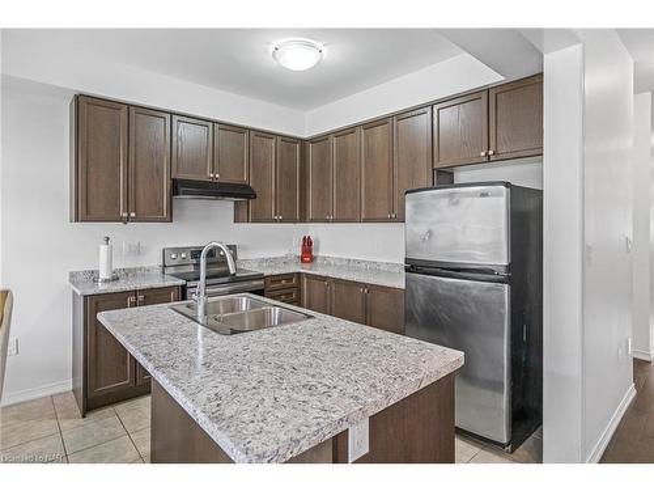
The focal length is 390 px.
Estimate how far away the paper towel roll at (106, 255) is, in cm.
293.6
